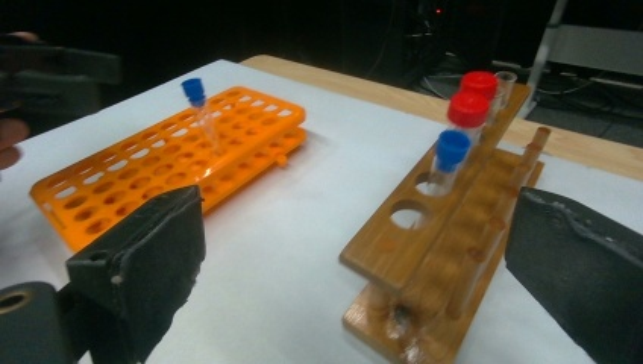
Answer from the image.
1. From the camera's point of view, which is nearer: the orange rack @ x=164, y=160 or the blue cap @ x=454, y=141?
the blue cap
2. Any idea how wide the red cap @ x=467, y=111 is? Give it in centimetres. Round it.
approximately 2 cm
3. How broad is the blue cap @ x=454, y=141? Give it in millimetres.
approximately 14 mm
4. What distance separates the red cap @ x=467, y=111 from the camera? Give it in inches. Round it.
approximately 7 in
